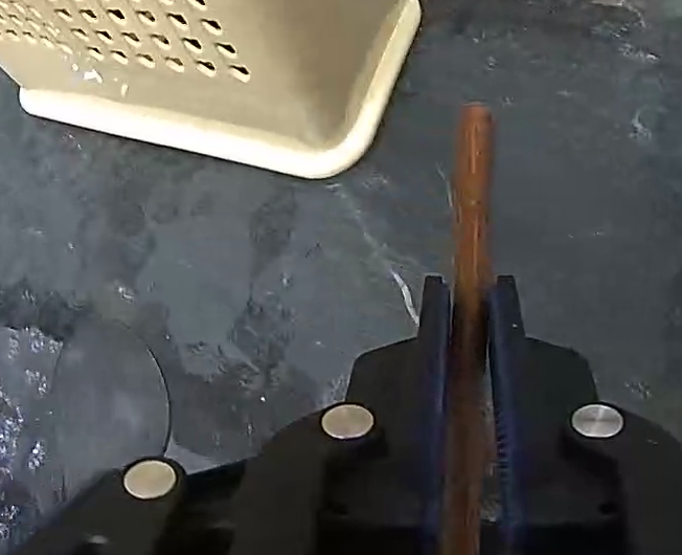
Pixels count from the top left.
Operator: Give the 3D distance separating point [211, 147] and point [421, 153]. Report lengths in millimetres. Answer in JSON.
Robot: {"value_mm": 55}
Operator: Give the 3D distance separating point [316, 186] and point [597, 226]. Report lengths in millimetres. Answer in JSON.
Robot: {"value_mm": 68}
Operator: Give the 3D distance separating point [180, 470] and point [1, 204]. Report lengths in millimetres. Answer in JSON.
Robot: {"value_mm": 150}
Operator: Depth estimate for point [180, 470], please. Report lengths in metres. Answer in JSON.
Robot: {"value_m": 0.081}
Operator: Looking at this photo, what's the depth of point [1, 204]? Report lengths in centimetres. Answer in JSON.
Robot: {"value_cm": 19.1}
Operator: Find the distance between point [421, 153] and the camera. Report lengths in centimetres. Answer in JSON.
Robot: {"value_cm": 15.4}
